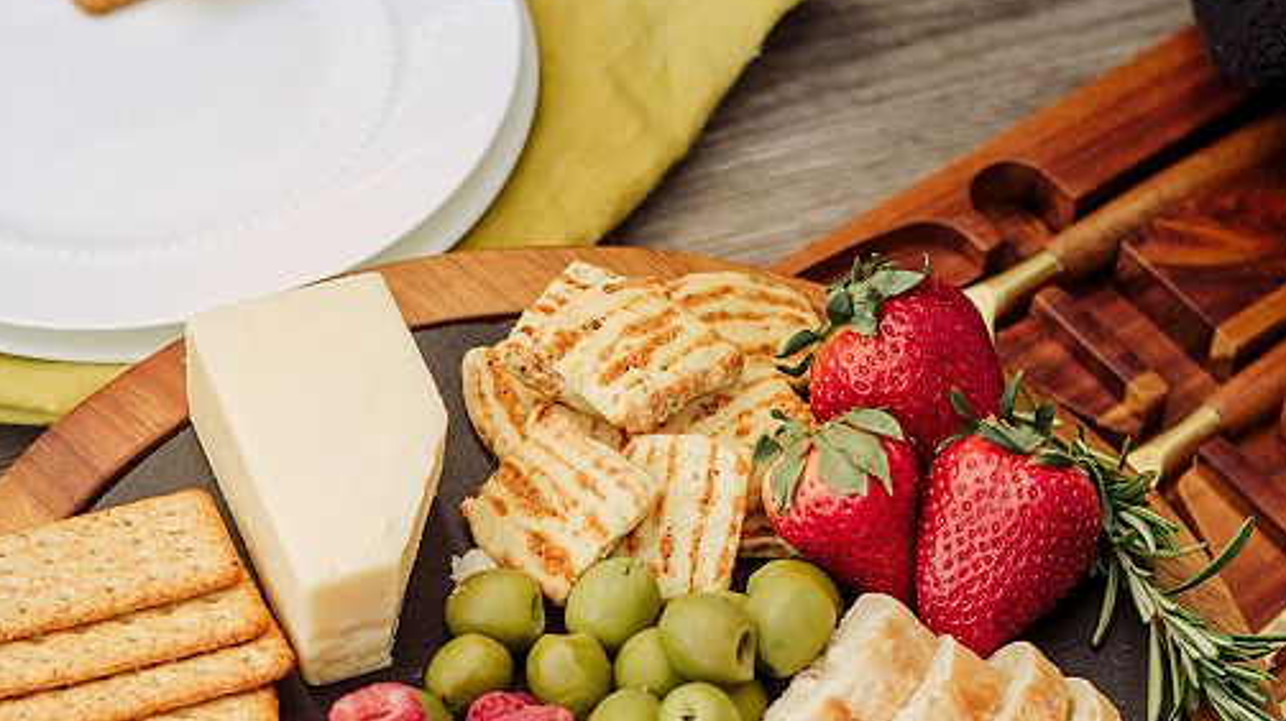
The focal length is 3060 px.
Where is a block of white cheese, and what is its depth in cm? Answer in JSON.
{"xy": [320, 458], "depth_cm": 63.9}
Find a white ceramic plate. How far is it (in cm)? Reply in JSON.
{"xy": [157, 336], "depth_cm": 71.6}
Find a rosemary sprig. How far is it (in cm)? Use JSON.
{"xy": [1164, 596], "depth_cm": 66.0}
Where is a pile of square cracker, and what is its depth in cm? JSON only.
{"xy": [100, 645], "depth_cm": 62.5}
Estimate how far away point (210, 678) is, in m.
0.625
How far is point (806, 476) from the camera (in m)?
0.647
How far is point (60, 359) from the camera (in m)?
0.718
